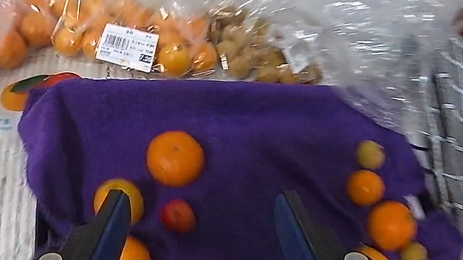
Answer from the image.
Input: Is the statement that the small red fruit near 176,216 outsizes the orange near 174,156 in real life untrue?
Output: yes
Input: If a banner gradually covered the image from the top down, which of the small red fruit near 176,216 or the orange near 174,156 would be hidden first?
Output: the orange
